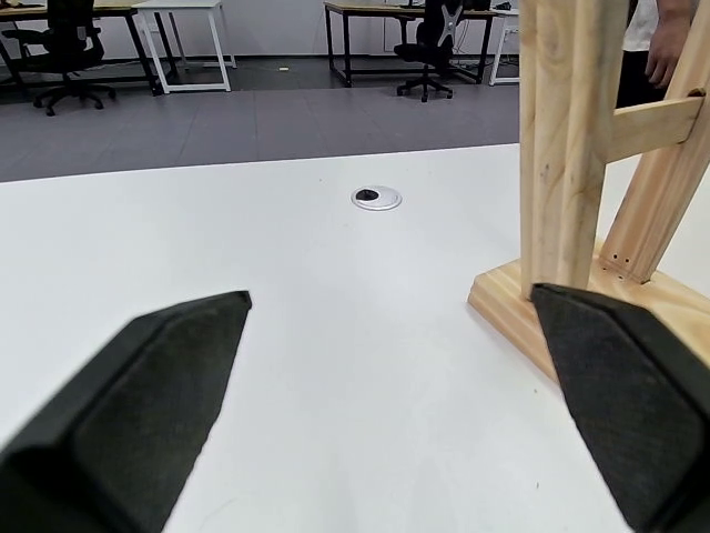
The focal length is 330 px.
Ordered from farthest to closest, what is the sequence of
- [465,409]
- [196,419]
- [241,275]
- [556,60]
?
[241,275] > [465,409] > [556,60] > [196,419]

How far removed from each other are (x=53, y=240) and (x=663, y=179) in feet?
1.74

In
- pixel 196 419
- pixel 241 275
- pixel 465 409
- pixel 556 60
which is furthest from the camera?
pixel 241 275

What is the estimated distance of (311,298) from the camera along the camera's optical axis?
11.30 inches

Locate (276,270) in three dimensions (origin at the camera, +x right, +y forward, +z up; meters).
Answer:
(-0.087, 0.315, 0.012)

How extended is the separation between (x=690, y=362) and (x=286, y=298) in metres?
0.26

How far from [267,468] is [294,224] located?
0.25 metres

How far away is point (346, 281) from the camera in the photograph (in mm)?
306

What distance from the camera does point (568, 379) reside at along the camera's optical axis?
0.268 feet

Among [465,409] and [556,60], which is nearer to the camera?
[556,60]

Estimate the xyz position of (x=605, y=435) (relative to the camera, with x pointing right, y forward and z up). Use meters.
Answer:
(0.049, 0.069, -0.032)

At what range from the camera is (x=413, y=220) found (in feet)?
1.29

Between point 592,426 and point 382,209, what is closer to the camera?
point 592,426

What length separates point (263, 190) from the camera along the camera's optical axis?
16.76 inches

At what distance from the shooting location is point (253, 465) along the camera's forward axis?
0.19 metres

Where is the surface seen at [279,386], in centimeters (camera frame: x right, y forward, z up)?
(-6.0, 22.2, -6.9)

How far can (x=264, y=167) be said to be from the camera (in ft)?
1.55

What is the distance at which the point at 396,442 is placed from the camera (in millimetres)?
199

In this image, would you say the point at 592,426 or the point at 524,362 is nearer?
the point at 592,426

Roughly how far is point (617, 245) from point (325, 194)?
311 mm

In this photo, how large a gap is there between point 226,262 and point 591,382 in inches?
12.25

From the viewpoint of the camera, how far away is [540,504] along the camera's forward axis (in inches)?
7.00

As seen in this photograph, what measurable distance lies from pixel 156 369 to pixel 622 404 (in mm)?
87
